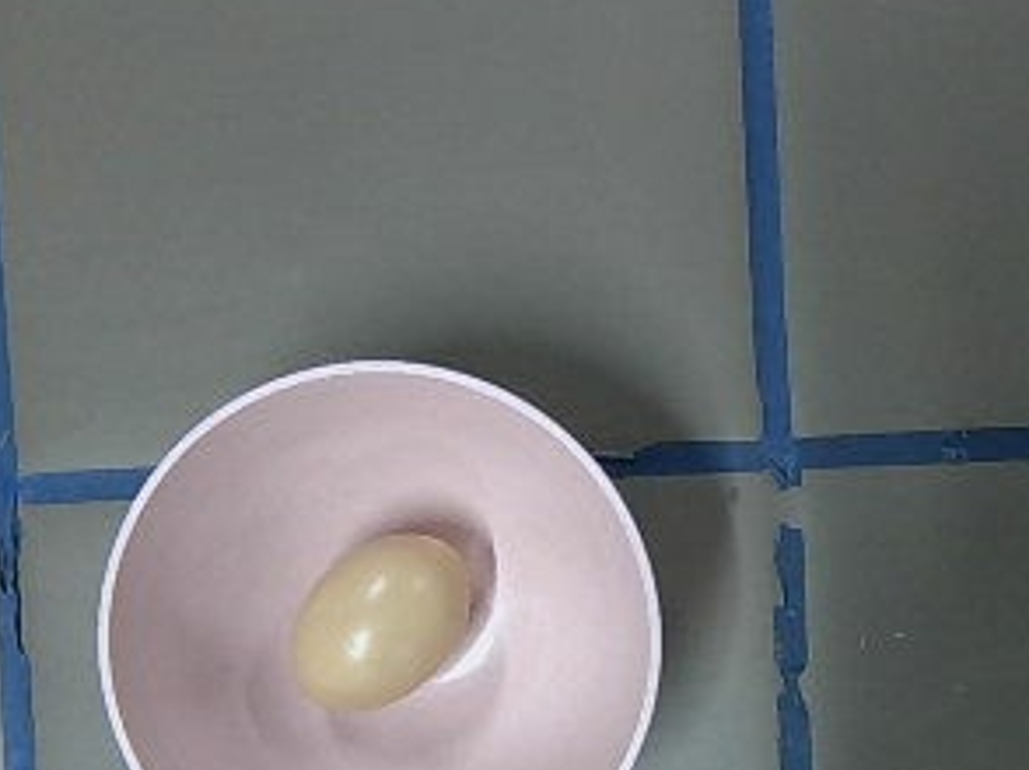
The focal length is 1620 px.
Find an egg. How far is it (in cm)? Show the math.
Location: (386, 610)
Opposite edges: (309, 694), (453, 551)
Apparent size = √((453 − 309)² + (694 − 551)²) = 203 px
Actual size ≈ 5.7 cm
Depth = focal length × actual size / apparent size = 1620 × 5.7 / 203 = 45.5 cm
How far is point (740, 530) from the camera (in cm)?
49.4
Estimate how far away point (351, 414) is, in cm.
44.8
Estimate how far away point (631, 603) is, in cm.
44.3
